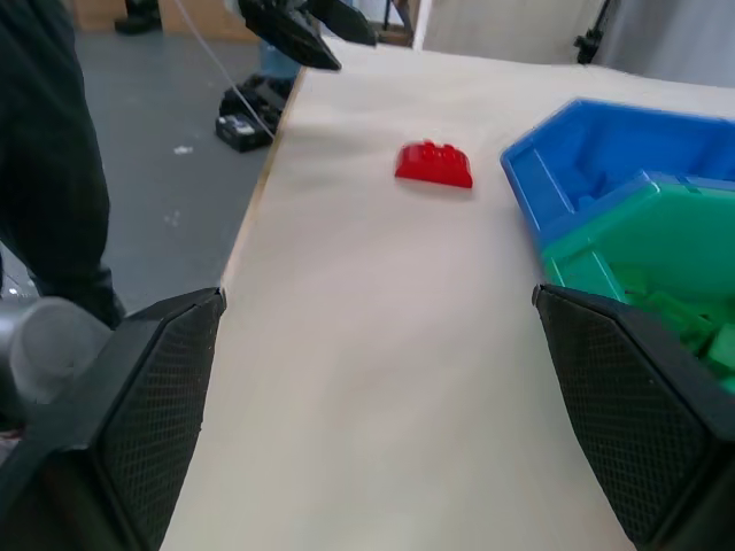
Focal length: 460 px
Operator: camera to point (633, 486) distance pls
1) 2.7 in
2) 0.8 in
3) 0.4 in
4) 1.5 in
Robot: 1
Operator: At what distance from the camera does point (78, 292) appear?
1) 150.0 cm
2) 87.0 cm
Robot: 2
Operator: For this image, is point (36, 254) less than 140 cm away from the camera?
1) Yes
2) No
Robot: 1
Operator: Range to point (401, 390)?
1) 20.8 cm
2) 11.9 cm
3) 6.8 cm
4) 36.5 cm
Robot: 1
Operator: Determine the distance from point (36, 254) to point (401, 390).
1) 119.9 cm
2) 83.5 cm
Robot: 2
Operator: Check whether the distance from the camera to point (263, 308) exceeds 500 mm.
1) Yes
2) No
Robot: 2
